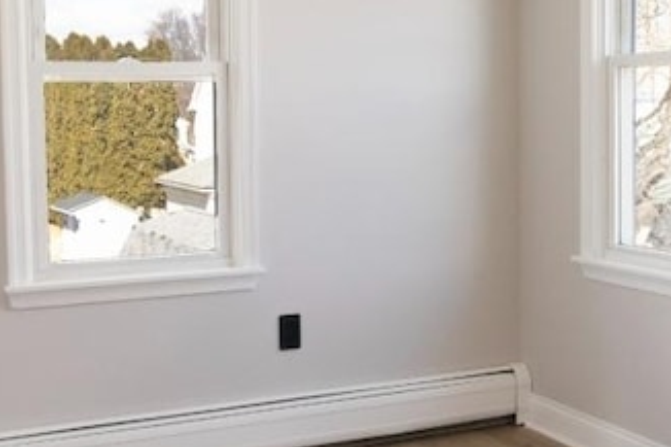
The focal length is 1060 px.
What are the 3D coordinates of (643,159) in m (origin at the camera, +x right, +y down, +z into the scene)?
(1.05, -0.22, 3.59)

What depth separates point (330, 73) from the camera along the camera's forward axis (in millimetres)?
3770

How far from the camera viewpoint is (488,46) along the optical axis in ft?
13.2

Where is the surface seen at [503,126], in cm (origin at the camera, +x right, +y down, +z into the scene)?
(65, -37, 406)

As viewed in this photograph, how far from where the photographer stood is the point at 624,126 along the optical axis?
3.62 meters

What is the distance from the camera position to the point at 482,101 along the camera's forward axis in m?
4.02

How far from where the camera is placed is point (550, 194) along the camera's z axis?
12.9 feet

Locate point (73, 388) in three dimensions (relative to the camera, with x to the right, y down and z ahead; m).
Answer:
(-0.86, 0.54, 3.52)

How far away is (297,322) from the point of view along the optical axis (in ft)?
12.5

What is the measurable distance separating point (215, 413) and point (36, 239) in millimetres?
853

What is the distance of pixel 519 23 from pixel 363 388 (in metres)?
1.50

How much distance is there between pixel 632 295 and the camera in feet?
11.7

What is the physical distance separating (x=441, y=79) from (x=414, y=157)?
1.02ft

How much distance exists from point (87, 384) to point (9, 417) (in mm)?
262

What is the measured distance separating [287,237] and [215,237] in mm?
254

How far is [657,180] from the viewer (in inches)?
139

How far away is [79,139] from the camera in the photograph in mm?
3520

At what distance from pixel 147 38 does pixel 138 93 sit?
0.19 m
